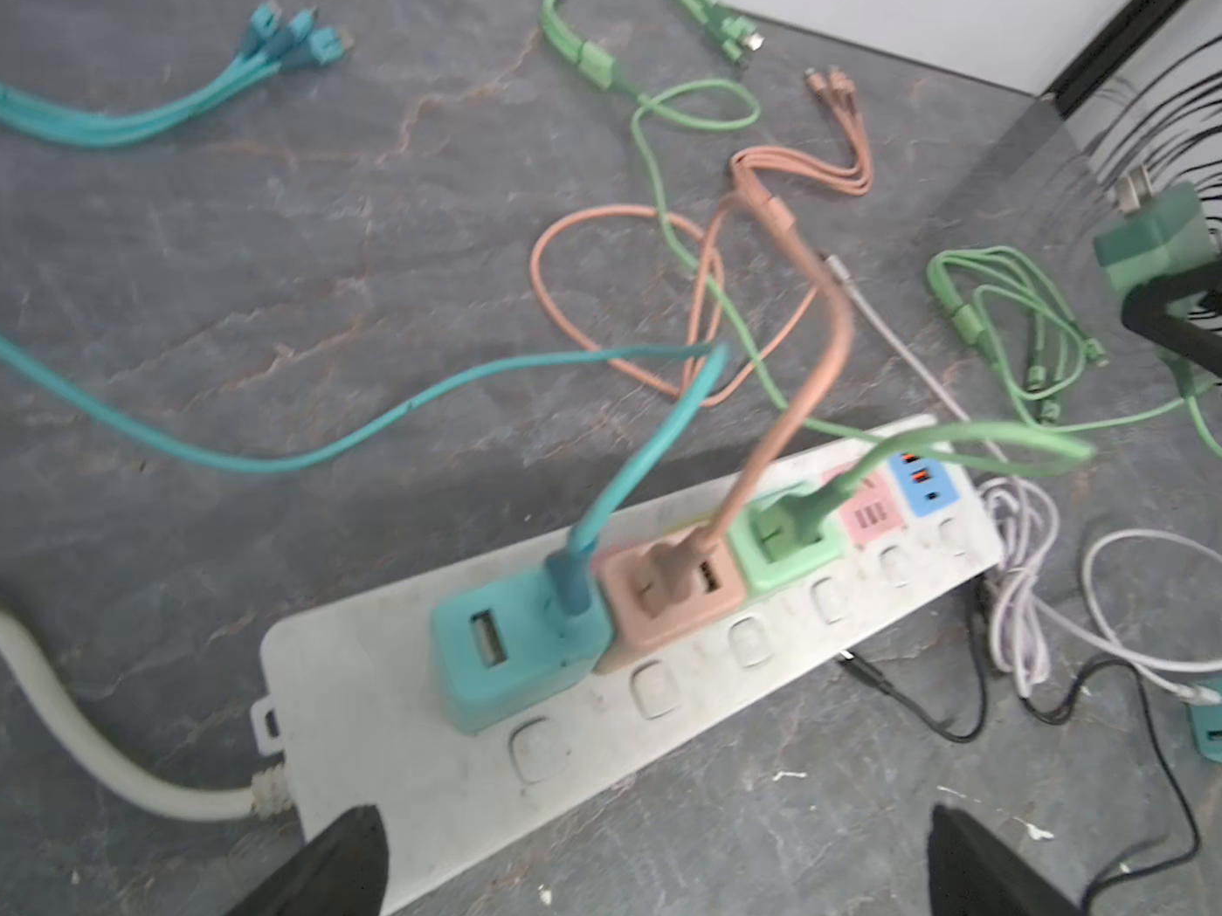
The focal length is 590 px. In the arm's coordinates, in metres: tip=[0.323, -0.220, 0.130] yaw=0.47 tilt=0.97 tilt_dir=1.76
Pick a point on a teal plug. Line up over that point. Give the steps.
Teal plug: at (507, 655)
Where the gripper would land: (540, 812)
Offset right in the image ≈ -0.021 m
Offset up in the image ≈ 0.032 m
Image right, in the arm's axes = (cos(yaw), sin(yaw)) = (cos(0.47), sin(0.47)) = (0.892, 0.453)
Image up, in the arm's axes = (-sin(yaw), cos(yaw)) = (-0.453, 0.892)
Move = offset right · image right + offset up · image up = -0.021 · (0.892, 0.453) + 0.032 · (-0.453, 0.892) = (-0.033, 0.019) m
Goal = tip + move = (0.323, -0.220) + (-0.033, 0.019) = (0.290, -0.201) m
Distance to move = √((-0.033)² + 0.019²) = 0.038 m
Lined up already (within 0.02 m)? 0.038 ≥ 0.02, so no
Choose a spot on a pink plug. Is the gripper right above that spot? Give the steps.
Pink plug: at (670, 595)
Where the gripper would land: (540, 812)
Offset right in the image ≈ 0.014 m
Offset up in the image ≈ 0.045 m
Image right, in the arm's axes = (cos(yaw), sin(yaw)) = (cos(0.47), sin(0.47)) = (0.892, 0.453)
Image up, in the arm's axes = (-sin(yaw), cos(yaw)) = (-0.453, 0.892)
Move = offset right · image right + offset up · image up = 0.014 · (0.892, 0.453) + 0.045 · (-0.453, 0.892) = (-0.008, 0.046) m
Goal = tip + move = (0.323, -0.220) + (-0.008, 0.046) = (0.315, -0.174) m
Distance to move = √((-0.008)² + 0.046²) = 0.047 m
Lined up (within 0.02 m)? 0.047 ≥ 0.02, so no
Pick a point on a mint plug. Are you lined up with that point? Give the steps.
Mint plug: at (787, 534)
Where the gripper would land: (540, 812)
Offset right in the image ≈ 0.051 m
Offset up in the image ≈ 0.066 m
Image right, in the arm's axes = (cos(yaw), sin(yaw)) = (cos(0.47), sin(0.47)) = (0.892, 0.453)
Image up, in the arm's axes = (-sin(yaw), cos(yaw)) = (-0.453, 0.892)
Move = offset right · image right + offset up · image up = 0.051 · (0.892, 0.453) + 0.066 · (-0.453, 0.892) = (0.016, 0.082) m
Goal = tip + move = (0.323, -0.220) + (0.016, 0.082) = (0.339, -0.138) m
Distance to move = √(0.016² + 0.082²) = 0.084 m
Lined up (within 0.02 m)? 0.084 ≥ 0.02, so no
